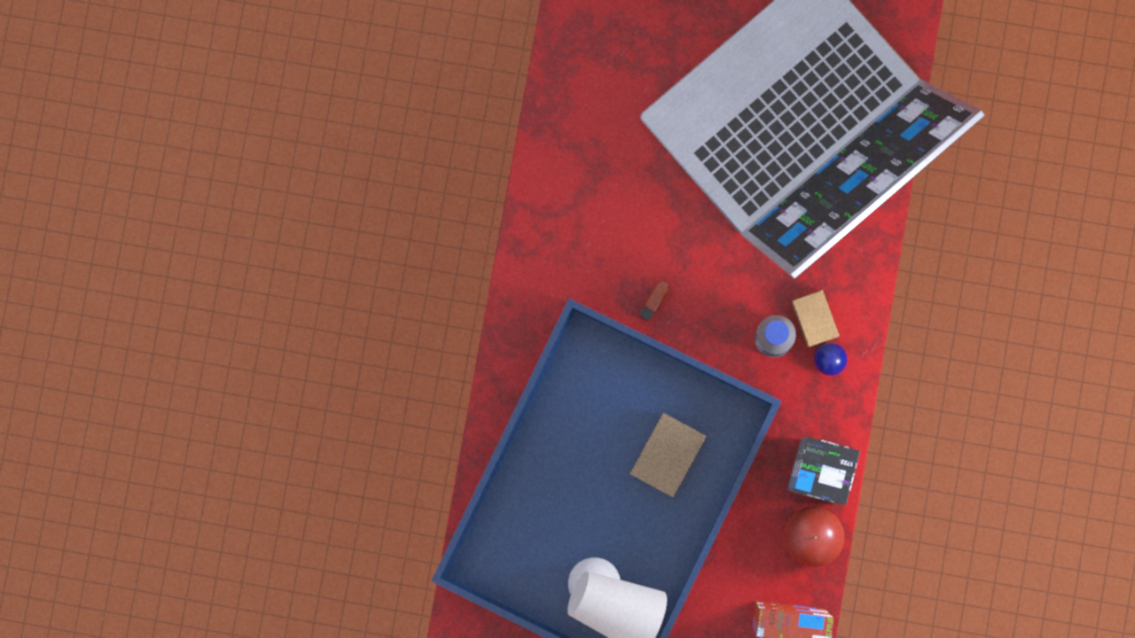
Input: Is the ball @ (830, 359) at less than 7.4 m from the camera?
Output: Yep.
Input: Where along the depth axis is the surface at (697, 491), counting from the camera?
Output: 3.04 m.
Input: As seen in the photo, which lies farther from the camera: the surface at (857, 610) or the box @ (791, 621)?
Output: The surface at (857, 610).
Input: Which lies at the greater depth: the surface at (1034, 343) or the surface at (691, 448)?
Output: The surface at (1034, 343).
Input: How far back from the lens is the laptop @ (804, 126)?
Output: 3.06 m.
